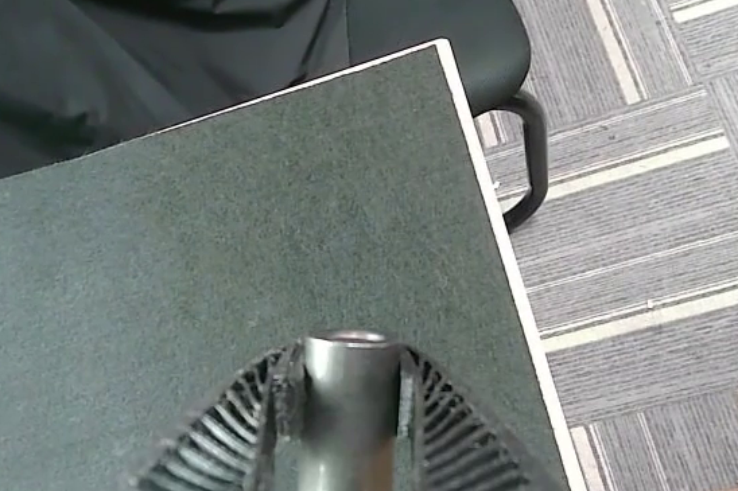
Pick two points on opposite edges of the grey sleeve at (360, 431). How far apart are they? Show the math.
Real size ≈ 2.0 cm
Opposite edges: (300, 426), (396, 435)
Apparent size = √((396 − 300)² + (435 − 426)²) = 96 px
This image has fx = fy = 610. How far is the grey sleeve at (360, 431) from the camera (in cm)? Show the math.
Distance from the camera = focal length × real size ÷ apparent size = 610 × 2.0 ÷ 96 = 12.7 cm
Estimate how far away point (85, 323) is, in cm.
28.9
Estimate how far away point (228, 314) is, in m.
0.275
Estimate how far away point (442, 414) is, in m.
0.109
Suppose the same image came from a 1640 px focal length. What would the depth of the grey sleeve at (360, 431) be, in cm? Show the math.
Distance from the camera = focal length × real size ÷ apparent size = 1640 × 2.0 ÷ 96 = 34.2 cm
